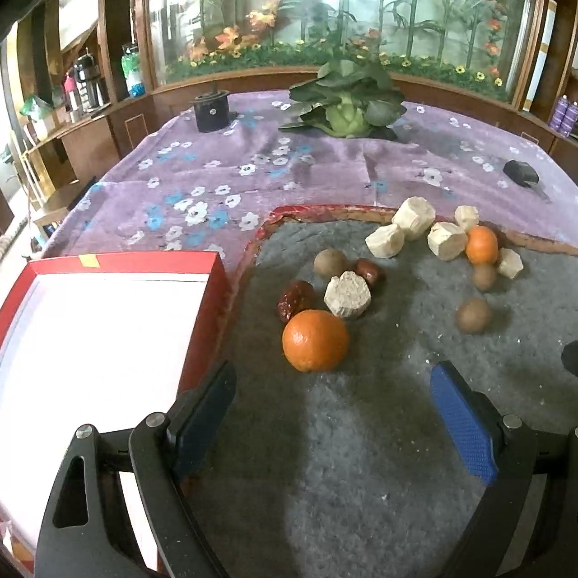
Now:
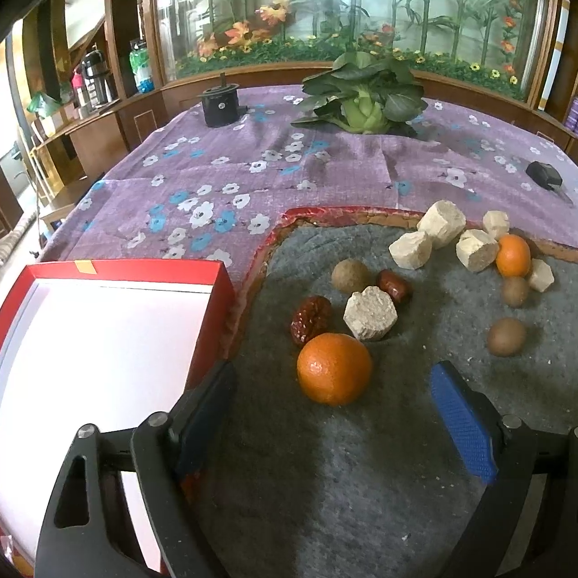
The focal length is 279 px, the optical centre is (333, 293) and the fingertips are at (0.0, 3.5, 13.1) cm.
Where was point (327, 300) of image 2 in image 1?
[310, 285]
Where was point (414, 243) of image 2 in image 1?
[387, 234]
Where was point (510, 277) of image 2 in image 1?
[478, 264]
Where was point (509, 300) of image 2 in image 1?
[477, 285]
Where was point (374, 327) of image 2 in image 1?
[350, 305]
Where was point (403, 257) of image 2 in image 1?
[378, 247]
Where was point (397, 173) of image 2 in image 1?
[376, 174]
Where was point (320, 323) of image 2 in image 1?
[304, 303]
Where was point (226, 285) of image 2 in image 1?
[221, 273]
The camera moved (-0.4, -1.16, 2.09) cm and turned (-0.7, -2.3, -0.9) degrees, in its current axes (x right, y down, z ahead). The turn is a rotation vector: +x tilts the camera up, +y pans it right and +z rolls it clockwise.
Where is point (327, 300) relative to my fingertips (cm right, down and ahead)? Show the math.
Match in image 1: (310, 285)
Lens distortion: small
Corrected for the turn = (310, 285) rotated by (0.7, 2.3, 0.9) degrees = (321, 281)
Disparity in y = 281 - 300 = -19 px
Pixels from centre = 281 - 293 = -12 px
Depth = (focal length · move down - pixels from centre · move ahead) / disparity = (279 · (-1.16) - (-12) · 2.09) / (-19) = (-323.64 - (-25.08)) / (-19) = -298.56 / (-19) = 15.7 cm
Right of the camera = (x - centre x) · depth / focal length = (327 - 333) · 15.7 / 279 = -0.3 cm
Down from the camera = (y - centre y) · depth / focal length = (300 - 293) · 15.7 / 279 = 0.4 cm
From the fingertips = (right, down, depth) - fingertips = (-0.3, 0.4, 15.7) - (0.0, 3.5, 13.1) = (-0.3, -3.1, 2.6) cm
Between the fingers? no
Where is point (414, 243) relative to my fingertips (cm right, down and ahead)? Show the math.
Match in image 1: (387, 234)
Lens distortion: too large to triangulate
Depth by eye ≈ 17.0 cm
Right of the camera ≈ 5.1 cm
Down from the camera ≈ -3.2 cm
From the fingertips = (right, down, depth) - fingertips = (5.1, -3.2, 17.0) - (0.0, 3.5, 13.1) = (5.1, -6.7, 3.9) cm
Between the fingers? no
